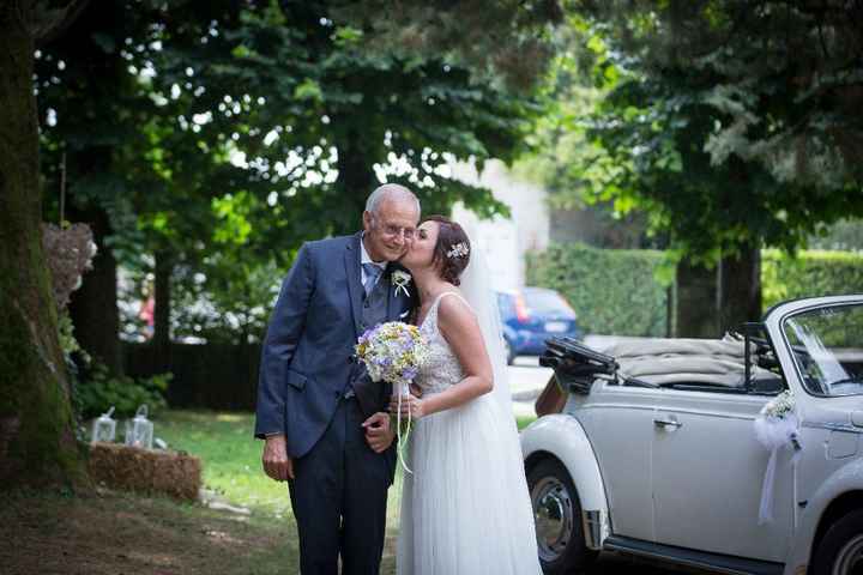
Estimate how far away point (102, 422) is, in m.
10.977
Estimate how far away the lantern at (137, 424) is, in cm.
1057.0
